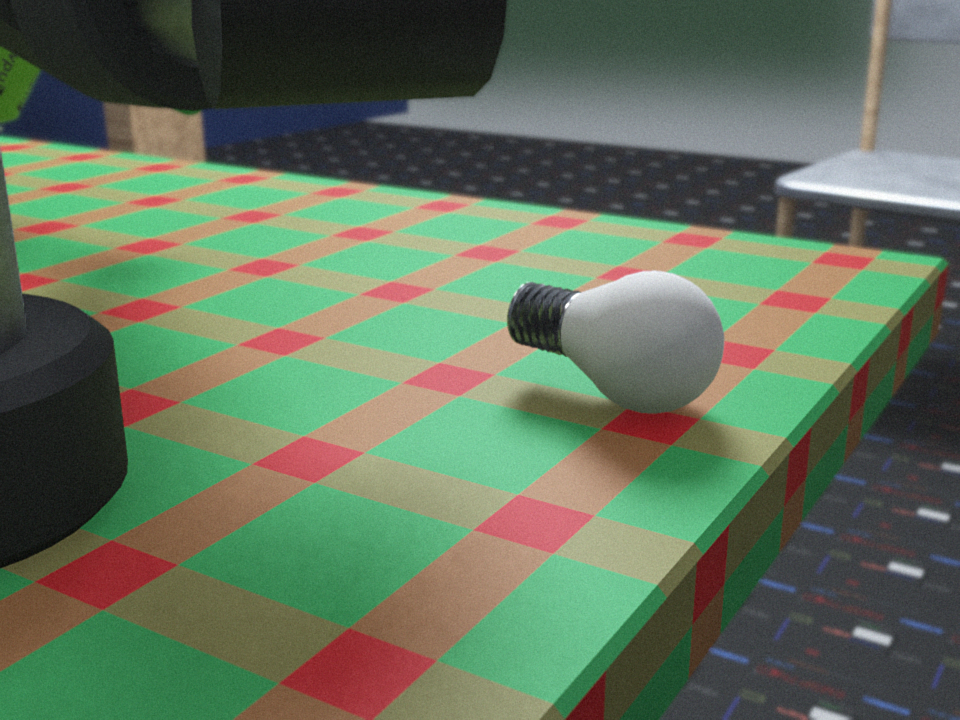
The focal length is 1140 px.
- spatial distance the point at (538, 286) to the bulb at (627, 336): 4.0 cm.
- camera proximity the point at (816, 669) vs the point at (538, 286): The point at (538, 286).
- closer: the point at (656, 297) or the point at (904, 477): The point at (656, 297).
